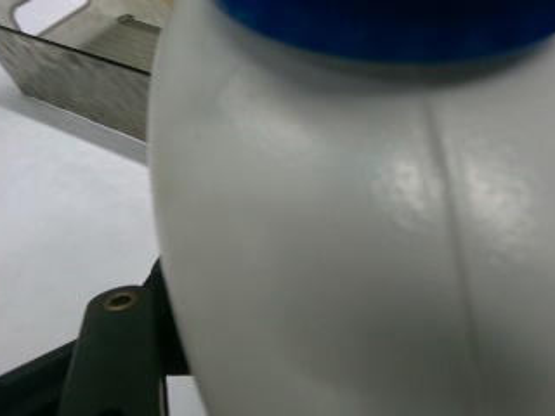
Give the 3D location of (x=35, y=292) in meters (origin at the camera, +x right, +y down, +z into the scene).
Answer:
(-0.153, 0.053, 0.242)

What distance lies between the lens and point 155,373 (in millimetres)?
56

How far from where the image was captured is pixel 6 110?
1.130 ft

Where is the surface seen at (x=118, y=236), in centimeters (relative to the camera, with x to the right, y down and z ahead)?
(-10.9, 2.0, 26.4)

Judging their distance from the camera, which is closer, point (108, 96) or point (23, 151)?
point (108, 96)

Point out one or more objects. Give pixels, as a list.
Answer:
- bottle [410, 241]

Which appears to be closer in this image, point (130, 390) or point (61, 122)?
point (130, 390)

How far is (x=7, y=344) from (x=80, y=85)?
0.187m

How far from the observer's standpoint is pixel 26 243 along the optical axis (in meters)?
0.263

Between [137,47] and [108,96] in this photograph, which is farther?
[137,47]

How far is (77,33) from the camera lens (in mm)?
368

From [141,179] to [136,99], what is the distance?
2.35 inches

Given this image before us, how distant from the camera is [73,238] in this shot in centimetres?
26.4

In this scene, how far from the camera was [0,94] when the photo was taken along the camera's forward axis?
0.358 m

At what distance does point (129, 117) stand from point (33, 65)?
3.60 inches

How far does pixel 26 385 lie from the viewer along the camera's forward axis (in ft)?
0.208

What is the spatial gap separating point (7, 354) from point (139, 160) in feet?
0.507

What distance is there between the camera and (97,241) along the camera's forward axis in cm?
26.2
